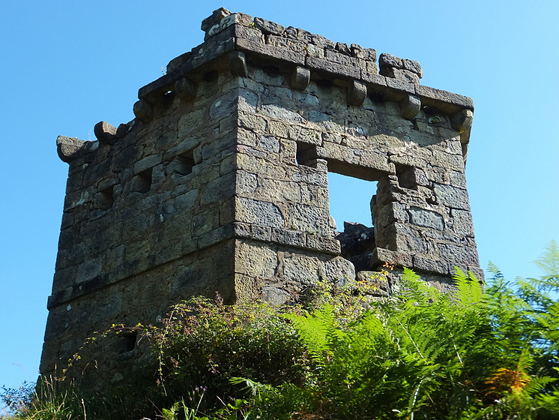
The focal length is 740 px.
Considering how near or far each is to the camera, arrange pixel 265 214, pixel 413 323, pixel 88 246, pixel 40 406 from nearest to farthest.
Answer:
pixel 413 323
pixel 40 406
pixel 265 214
pixel 88 246

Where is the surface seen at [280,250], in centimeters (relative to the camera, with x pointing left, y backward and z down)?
(-1, -689, 37)

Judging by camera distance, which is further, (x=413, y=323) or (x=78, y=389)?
(x=78, y=389)

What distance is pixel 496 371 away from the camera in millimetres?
3180

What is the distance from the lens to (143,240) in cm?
770

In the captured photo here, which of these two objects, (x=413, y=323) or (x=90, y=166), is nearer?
(x=413, y=323)

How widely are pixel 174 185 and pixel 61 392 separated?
2388 mm

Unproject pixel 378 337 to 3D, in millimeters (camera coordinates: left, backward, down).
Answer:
(-497, -3720, 636)

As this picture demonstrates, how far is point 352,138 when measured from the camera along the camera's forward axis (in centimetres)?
794

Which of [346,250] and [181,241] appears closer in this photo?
[181,241]

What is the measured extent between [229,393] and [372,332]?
77.4 inches

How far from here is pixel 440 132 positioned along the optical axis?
28.3 feet

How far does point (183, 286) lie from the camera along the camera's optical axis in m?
7.01

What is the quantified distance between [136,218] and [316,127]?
2.14 m

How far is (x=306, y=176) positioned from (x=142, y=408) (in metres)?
2.87

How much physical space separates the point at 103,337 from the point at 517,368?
529cm

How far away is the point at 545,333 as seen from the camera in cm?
318

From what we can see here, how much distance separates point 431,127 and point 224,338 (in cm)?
412

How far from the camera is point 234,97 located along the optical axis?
7.55 metres

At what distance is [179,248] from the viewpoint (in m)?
7.20

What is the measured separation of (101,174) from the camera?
8.70 metres

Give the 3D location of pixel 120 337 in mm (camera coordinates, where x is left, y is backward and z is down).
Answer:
(1576, -7374, 1257)

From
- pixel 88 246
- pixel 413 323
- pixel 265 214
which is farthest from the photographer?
pixel 88 246
